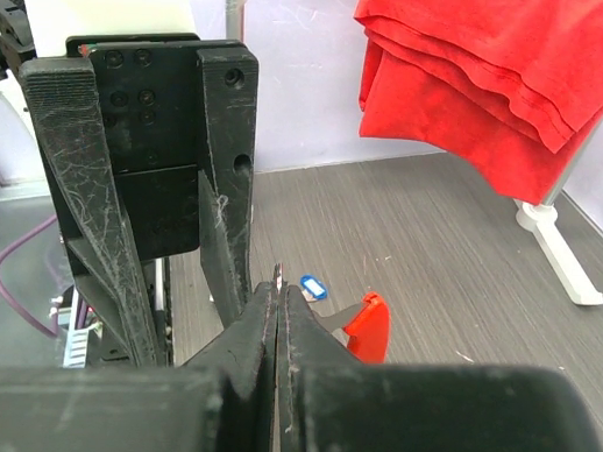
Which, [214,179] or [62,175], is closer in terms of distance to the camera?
[62,175]

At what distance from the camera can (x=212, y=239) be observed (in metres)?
0.180

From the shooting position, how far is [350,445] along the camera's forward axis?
1.22 inches

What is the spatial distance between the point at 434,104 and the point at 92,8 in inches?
21.98

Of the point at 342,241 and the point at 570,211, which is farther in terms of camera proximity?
the point at 570,211

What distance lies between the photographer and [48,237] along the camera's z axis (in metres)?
0.718

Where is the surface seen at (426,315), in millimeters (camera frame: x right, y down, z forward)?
(175, 125, 643)

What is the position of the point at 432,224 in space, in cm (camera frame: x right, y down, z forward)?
(21.9, -0.3, 77.5)

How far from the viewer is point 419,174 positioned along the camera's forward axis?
2.849 feet

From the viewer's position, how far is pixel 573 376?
1.916 ft

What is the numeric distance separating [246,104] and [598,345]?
2.118 feet

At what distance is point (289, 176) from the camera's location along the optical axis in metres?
0.854

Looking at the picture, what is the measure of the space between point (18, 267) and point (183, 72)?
2.110 feet

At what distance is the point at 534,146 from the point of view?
0.581m

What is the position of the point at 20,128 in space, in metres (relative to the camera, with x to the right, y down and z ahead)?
(-0.473, -0.164, 0.750)

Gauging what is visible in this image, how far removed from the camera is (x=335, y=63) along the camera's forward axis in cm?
79.9

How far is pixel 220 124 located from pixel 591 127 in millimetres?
516

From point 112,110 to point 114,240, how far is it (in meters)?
0.049

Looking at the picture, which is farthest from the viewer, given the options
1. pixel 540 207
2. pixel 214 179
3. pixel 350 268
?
pixel 540 207

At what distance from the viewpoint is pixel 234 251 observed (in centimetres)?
17.3

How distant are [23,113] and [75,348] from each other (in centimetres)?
29.8

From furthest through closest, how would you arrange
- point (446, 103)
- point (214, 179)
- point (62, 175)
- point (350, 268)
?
1. point (350, 268)
2. point (446, 103)
3. point (214, 179)
4. point (62, 175)

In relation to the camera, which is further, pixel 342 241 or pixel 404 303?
pixel 342 241
